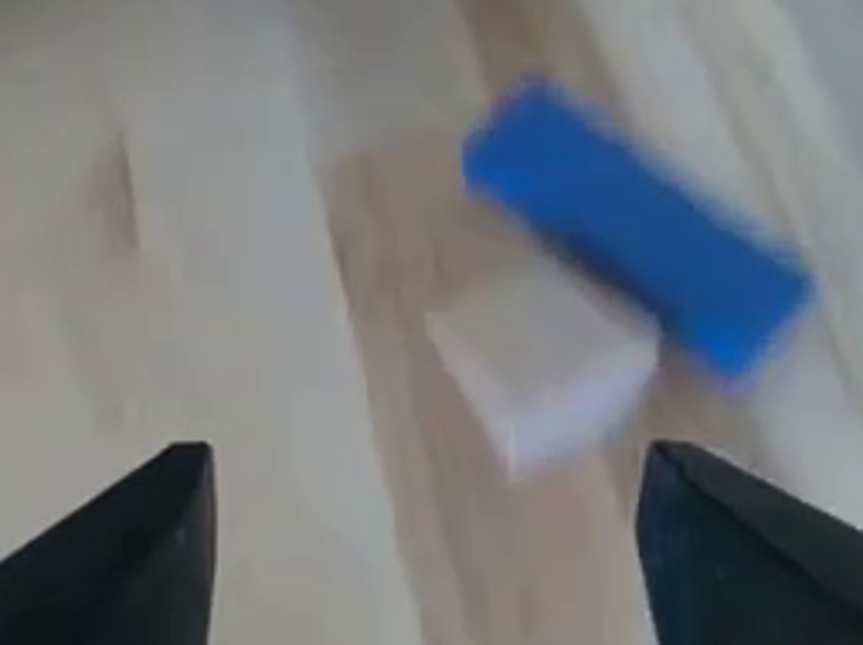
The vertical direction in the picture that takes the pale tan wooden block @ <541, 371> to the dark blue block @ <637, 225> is up.
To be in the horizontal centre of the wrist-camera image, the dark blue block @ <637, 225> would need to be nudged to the left.
